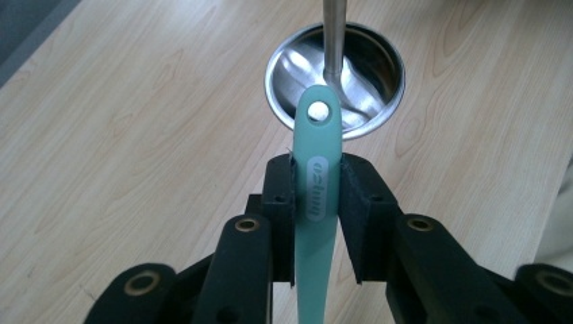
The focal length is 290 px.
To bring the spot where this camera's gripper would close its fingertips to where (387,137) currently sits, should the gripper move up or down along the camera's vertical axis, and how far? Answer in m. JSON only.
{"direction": "up", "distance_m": 0.032}

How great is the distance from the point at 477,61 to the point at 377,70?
10.2cm

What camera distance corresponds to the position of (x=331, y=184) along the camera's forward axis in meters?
0.105

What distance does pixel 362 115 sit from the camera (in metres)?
0.295

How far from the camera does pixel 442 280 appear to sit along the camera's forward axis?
0.054m

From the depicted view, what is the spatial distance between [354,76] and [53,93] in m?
0.363

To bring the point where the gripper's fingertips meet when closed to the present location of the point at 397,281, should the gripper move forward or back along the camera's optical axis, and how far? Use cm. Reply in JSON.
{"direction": "back", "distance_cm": 4.1}

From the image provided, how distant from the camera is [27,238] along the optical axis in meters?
0.303

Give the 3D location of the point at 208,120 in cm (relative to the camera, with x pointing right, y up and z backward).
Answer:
(-8.5, 4.5, -31.9)

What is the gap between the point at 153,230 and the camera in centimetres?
28.9

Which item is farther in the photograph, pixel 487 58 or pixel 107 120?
pixel 107 120

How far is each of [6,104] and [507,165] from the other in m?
0.563

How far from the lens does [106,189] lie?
0.309m

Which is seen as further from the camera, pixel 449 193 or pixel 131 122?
pixel 131 122

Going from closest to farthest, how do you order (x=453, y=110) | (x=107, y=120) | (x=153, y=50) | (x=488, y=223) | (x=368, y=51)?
(x=488, y=223) < (x=453, y=110) < (x=368, y=51) < (x=107, y=120) < (x=153, y=50)

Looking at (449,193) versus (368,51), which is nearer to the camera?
(449,193)

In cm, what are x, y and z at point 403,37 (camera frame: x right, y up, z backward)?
(12.8, 13.7, -32.0)

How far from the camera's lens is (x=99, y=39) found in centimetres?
37.8

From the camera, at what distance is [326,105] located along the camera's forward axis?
96 mm

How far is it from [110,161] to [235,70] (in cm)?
17.1

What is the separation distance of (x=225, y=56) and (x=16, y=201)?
0.280 metres

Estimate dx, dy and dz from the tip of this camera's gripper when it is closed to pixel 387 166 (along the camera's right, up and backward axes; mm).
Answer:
(86, 3, -164)

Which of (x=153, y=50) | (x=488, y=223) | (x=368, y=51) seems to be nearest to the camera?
(x=488, y=223)

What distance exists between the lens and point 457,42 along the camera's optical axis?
0.309 metres

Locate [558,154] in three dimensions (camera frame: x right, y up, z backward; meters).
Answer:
(0.244, 0.007, -0.261)

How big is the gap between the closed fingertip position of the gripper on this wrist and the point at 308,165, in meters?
0.014

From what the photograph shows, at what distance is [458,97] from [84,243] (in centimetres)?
40.3
